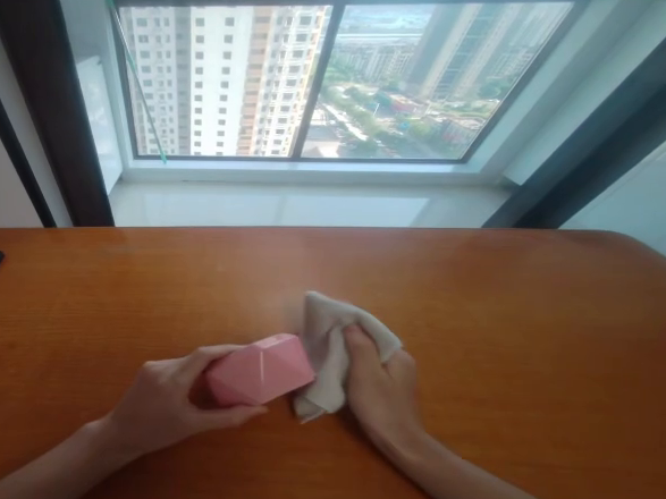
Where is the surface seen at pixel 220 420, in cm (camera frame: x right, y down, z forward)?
(-8.8, 19.1, 27.6)

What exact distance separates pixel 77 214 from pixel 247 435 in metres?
0.623

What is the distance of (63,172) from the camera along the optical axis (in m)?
0.542

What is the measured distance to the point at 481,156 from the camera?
8.288 ft

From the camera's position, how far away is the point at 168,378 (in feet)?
0.871

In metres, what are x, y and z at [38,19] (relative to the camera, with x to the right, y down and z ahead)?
(-0.382, -0.425, 0.388)

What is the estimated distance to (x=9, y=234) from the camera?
49.1 cm

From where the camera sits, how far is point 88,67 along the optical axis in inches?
52.65

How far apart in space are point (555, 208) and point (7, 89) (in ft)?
3.384

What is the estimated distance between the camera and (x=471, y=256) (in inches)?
26.83

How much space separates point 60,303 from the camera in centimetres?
38.7

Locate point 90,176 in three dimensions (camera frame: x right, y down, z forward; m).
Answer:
(-0.449, -0.196, 0.576)

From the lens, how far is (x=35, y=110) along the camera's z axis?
45.1 cm

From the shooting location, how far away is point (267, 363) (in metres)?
0.302
